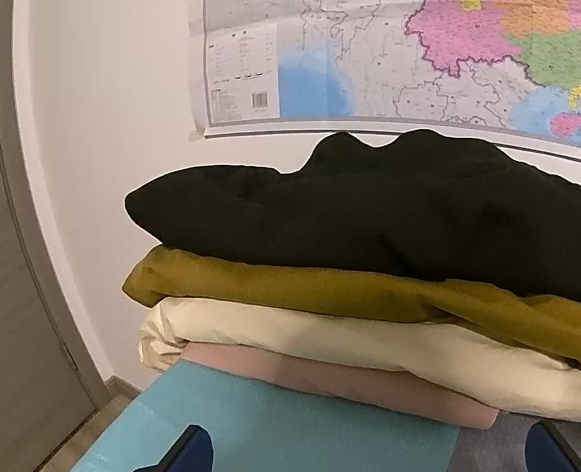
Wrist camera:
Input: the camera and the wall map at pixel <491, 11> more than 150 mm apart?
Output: yes
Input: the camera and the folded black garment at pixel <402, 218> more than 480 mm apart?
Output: no
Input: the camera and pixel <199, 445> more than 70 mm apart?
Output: yes
